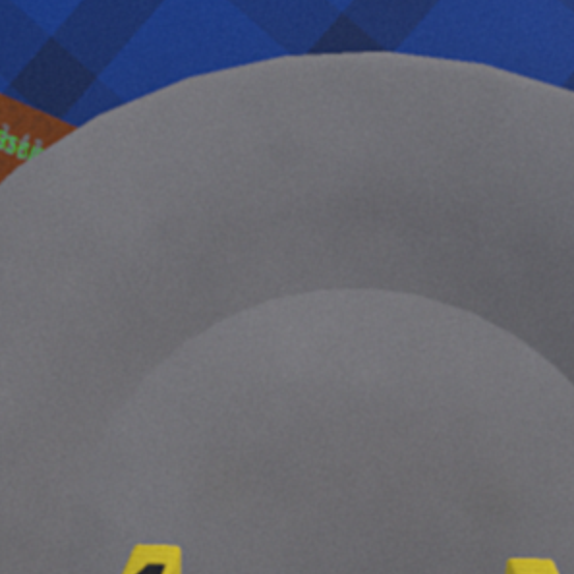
Between the surface at (563, 167) and the plate near (354, 435), the one more in the foreground is the surface at (563, 167).
Between the surface at (132, 466) and the surface at (248, 97), the one more in the foreground is the surface at (248, 97).
Between the surface at (352, 551) and the surface at (516, 107), the one more in the foreground is the surface at (516, 107).
The z-distance from the camera to the surface at (176, 540) is 0.174 metres.
From where the picture was taken, the surface at (107, 314) is about 0.167 metres away.
The distance separating the plate near (354, 435) and the surface at (563, 167) is roughly 0.079 metres.
The surface at (248, 97) and the surface at (132, 466) are 0.094 metres apart.
